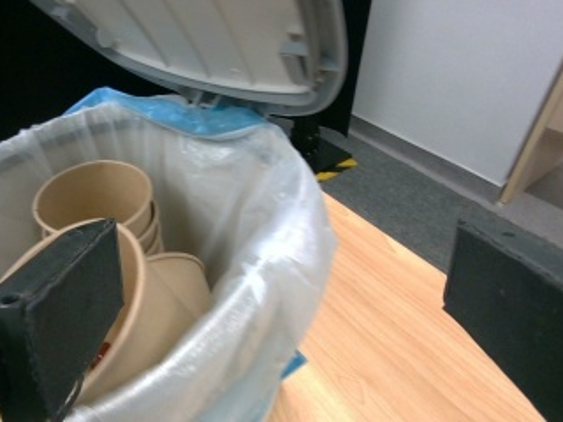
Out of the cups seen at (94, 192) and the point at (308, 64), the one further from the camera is the cups seen at (94, 192).
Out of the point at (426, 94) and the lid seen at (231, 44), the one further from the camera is the point at (426, 94).
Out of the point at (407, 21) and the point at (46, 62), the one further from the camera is the point at (407, 21).
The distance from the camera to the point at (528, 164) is 141 cm.
